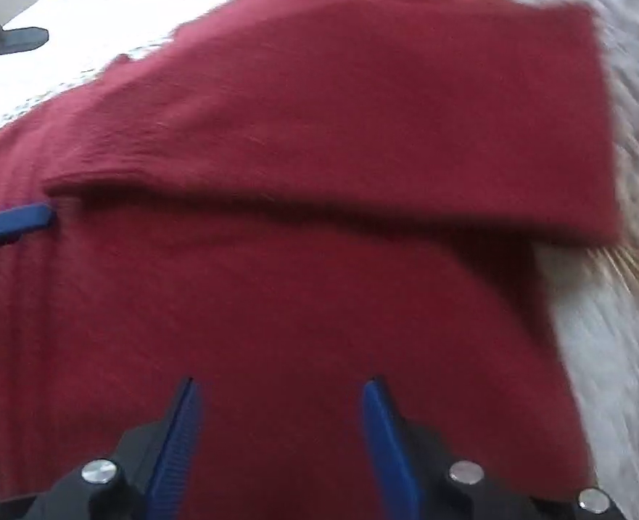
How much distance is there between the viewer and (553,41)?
0.216 m

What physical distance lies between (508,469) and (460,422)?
0.029 m

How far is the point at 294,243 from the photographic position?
18.3 centimetres

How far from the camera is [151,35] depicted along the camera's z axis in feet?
2.181

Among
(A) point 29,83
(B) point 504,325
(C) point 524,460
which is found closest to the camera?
(C) point 524,460

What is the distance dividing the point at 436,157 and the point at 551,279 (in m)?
0.090

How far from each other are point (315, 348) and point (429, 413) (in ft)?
0.166

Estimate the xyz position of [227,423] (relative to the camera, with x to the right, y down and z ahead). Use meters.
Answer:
(-0.035, 0.062, 0.160)

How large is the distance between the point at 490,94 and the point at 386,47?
0.059 m

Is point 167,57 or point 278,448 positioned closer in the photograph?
point 278,448

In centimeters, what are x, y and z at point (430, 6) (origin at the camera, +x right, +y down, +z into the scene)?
(6.8, -15.0, 22.8)

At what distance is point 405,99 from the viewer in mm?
205

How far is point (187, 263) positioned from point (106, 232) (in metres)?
0.048

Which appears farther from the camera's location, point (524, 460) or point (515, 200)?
point (515, 200)

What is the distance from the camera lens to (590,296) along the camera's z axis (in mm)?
213

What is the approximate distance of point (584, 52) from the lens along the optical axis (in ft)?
0.689

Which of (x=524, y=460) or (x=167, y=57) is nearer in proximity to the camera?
(x=524, y=460)

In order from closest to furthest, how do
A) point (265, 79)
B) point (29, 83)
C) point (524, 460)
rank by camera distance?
point (524, 460) < point (265, 79) < point (29, 83)

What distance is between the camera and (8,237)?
0.192 metres

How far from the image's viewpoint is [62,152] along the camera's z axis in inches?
8.71

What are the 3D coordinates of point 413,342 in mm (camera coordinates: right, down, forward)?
(37, 32, 171)

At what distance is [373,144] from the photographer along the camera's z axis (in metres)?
0.197

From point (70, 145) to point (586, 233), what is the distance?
280 millimetres
